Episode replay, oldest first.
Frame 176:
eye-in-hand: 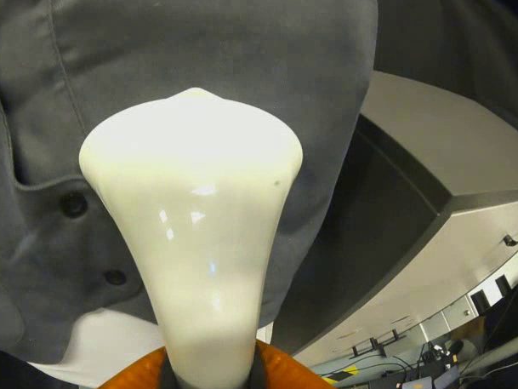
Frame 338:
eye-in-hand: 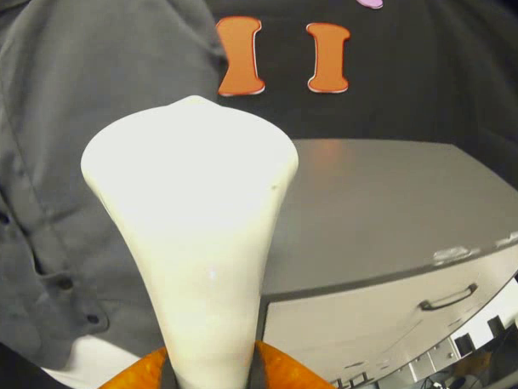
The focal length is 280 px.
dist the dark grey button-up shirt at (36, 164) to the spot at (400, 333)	549 millimeters.
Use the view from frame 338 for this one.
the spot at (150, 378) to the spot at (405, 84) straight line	1327 millimeters.
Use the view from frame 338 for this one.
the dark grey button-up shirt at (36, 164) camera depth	183 millimeters.
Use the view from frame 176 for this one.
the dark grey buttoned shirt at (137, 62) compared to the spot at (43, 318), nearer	The dark grey buttoned shirt at (137, 62).
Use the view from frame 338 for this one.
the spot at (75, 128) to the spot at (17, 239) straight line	148 millimeters.
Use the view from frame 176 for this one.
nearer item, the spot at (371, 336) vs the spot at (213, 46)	The spot at (213, 46).
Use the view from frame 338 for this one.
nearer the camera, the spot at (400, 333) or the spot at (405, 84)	The spot at (400, 333).
